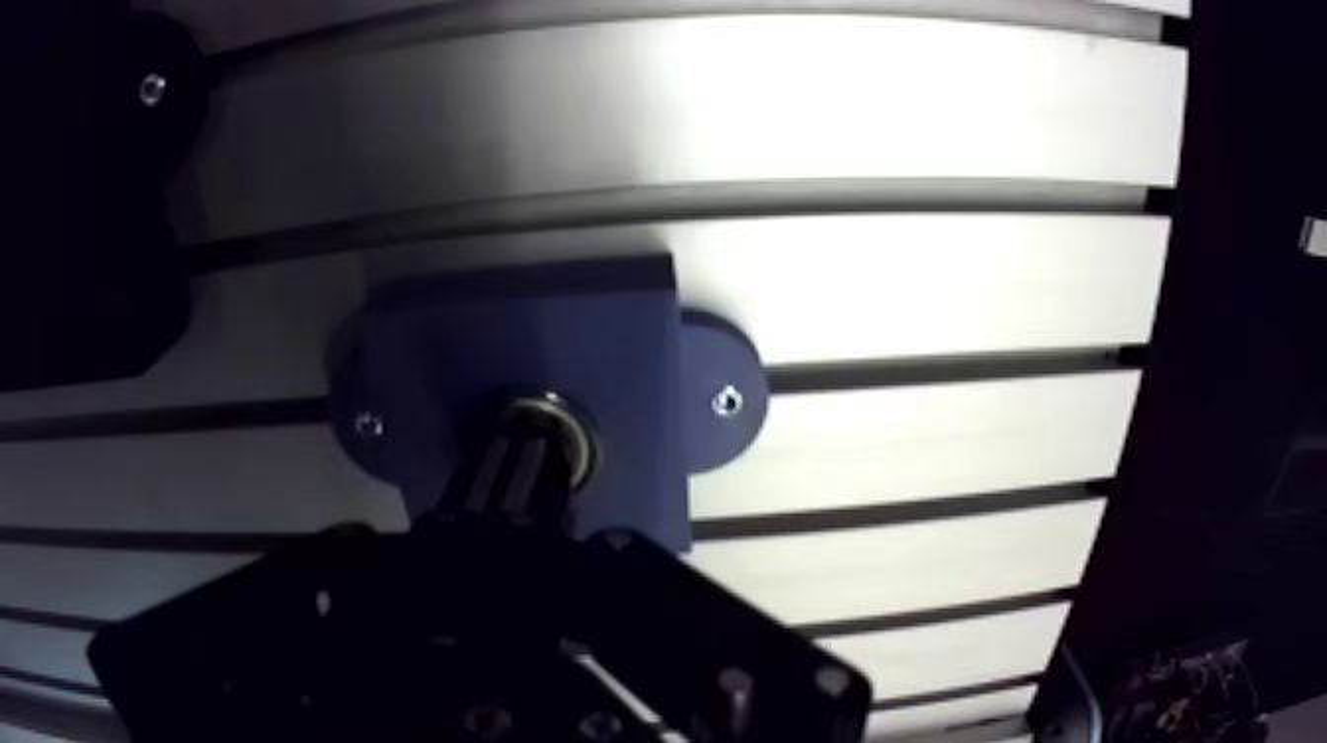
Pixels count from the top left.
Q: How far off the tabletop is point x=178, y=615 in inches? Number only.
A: 4
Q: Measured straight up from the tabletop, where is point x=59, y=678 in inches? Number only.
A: 0
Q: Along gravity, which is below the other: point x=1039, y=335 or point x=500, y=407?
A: point x=1039, y=335
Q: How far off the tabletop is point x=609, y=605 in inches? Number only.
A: 4
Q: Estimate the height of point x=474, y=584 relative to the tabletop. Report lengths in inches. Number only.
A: 4
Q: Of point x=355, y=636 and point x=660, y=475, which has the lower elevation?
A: point x=660, y=475
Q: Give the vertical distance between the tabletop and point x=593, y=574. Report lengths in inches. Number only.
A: 3
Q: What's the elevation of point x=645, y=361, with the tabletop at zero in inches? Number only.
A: 1
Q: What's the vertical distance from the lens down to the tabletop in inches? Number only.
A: 7
